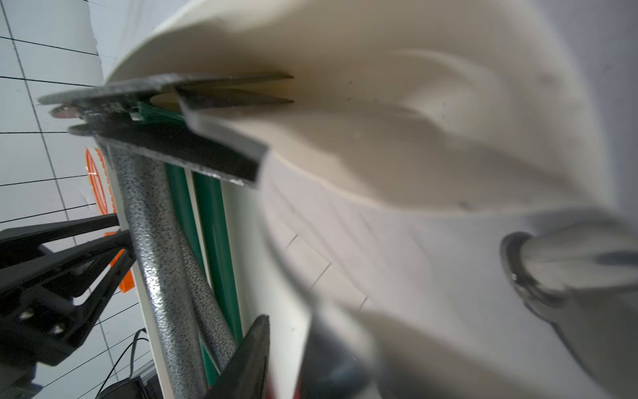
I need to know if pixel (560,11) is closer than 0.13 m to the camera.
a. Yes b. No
a.
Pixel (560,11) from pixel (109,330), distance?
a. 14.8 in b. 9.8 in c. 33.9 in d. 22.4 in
c.
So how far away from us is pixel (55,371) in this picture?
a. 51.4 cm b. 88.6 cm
a.
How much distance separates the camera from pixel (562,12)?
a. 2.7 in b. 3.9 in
a.
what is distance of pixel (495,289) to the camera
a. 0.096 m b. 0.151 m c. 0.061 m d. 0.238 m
a.
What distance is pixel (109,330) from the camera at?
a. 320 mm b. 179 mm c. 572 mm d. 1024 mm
c.
